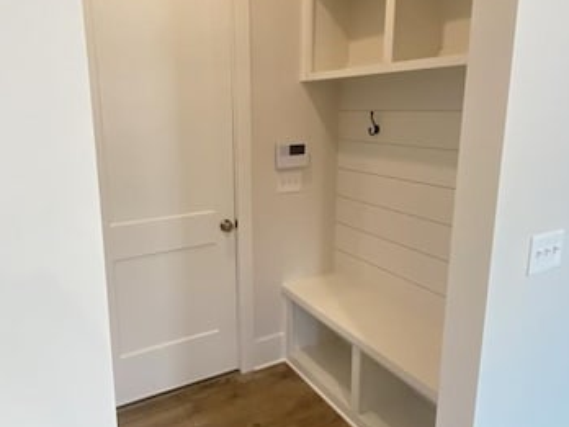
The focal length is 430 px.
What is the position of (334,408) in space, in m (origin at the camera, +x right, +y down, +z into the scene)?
(0.24, 0.98, 2.30)

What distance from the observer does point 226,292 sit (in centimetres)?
240

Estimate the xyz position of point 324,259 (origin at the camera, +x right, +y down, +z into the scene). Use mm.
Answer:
(230, 271, 2716)

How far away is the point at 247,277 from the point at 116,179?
0.90 m

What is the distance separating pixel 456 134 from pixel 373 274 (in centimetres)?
91

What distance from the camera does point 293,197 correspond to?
2.49 m

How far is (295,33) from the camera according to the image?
2268 millimetres

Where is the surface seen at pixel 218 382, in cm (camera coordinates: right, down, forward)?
(-38, 94, 247)

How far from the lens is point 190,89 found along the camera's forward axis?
205 centimetres

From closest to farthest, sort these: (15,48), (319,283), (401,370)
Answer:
(15,48) < (401,370) < (319,283)

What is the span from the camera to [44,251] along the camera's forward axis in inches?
26.9

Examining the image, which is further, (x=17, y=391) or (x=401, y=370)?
(x=401, y=370)

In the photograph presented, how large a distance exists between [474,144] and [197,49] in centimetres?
139

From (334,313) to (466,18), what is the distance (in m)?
1.46

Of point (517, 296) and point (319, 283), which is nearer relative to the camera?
point (517, 296)

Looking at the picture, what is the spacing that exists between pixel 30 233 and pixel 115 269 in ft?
4.84

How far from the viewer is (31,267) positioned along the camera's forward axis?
68cm

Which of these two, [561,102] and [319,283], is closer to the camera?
[561,102]

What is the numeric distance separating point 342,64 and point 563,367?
5.54 feet

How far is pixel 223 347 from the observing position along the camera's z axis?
97.5 inches

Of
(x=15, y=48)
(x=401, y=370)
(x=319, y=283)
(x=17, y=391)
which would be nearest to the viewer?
(x=15, y=48)

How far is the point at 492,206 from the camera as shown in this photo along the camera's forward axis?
117 cm

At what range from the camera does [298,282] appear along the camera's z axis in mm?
2609
